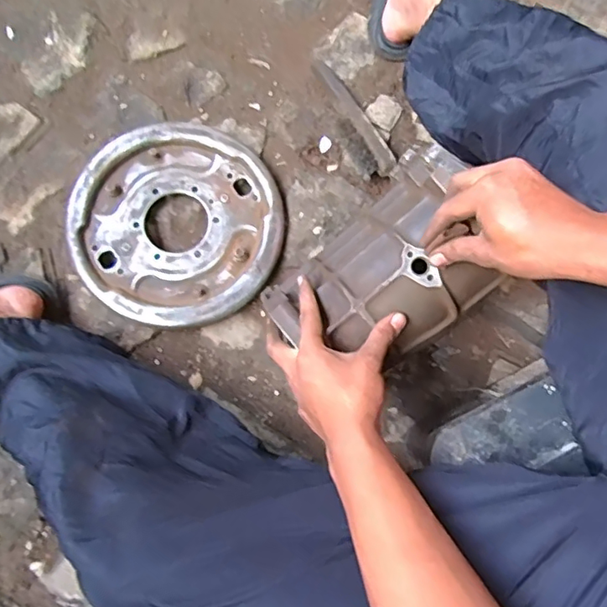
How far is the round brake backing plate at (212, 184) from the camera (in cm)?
78.5
